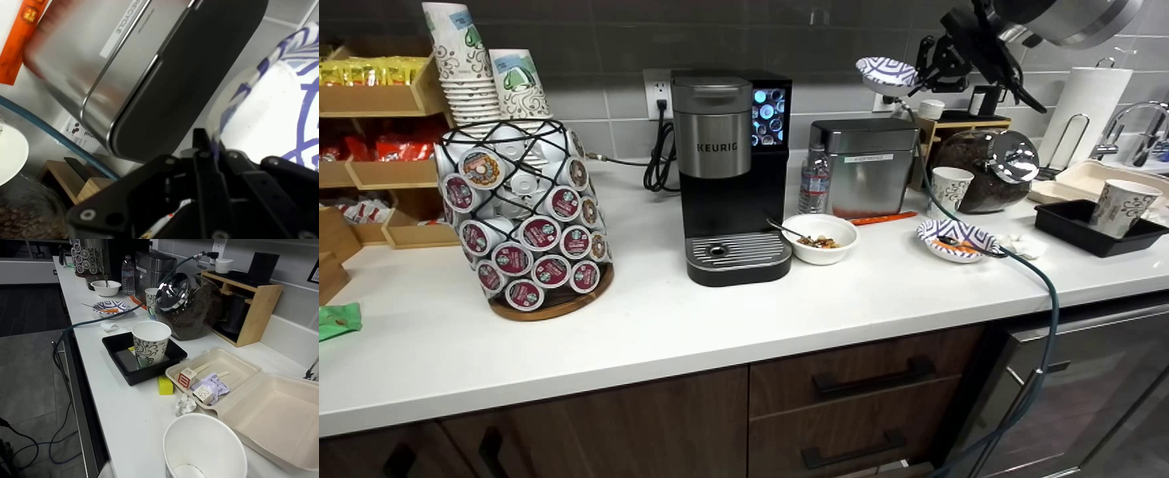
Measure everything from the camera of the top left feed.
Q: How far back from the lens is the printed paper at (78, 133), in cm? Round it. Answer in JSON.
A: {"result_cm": 45}
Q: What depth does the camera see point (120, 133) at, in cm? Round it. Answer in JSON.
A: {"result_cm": 22}
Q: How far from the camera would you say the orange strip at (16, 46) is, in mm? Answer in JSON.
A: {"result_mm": 322}
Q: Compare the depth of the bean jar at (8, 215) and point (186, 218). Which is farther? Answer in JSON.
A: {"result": "bean jar at (8, 215)"}
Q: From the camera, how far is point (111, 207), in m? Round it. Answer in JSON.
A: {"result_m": 0.09}
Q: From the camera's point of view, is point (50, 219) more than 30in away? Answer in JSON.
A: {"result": false}
